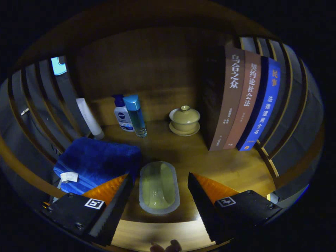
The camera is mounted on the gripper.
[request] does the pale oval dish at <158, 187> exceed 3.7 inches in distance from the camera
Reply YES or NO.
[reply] YES
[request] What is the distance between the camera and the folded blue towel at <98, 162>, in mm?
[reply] Around 181 millimeters
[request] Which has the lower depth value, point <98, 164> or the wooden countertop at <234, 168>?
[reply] Point <98, 164>
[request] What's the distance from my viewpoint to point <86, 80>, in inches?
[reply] Around 10.5 inches
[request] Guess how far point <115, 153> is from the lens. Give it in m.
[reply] Around 0.206 meters
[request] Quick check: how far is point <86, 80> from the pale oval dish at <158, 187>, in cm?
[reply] Around 38.6 centimeters
